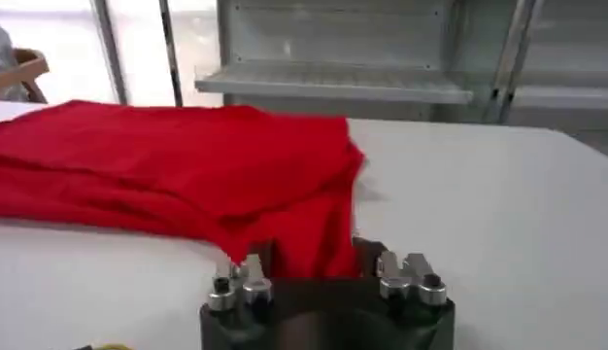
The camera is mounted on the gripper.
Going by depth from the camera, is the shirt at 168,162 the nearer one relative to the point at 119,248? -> No
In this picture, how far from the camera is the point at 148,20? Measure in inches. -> About 63 inches
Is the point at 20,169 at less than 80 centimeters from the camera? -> Yes
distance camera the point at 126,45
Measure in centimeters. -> About 167 centimeters
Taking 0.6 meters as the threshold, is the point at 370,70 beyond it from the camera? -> Yes
